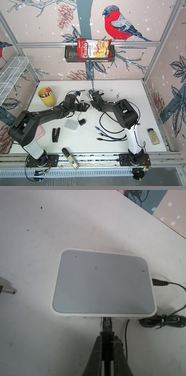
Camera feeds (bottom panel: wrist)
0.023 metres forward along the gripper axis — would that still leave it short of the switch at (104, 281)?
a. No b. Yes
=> b
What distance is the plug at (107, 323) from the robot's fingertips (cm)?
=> 1.4 centimetres.
